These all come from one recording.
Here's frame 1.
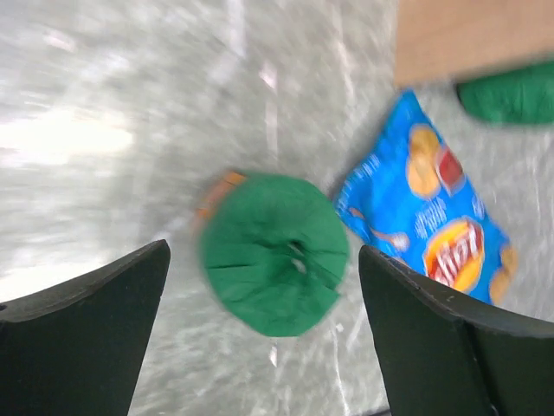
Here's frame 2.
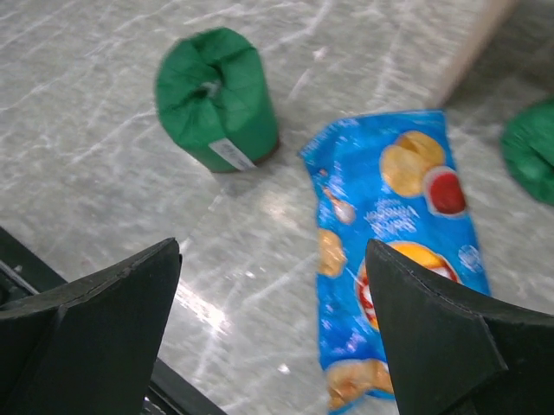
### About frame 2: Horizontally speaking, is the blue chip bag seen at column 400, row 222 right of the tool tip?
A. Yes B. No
A

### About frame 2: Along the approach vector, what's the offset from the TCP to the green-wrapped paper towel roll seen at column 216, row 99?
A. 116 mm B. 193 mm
B

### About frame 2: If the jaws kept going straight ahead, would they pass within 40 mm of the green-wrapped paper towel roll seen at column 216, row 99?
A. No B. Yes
A

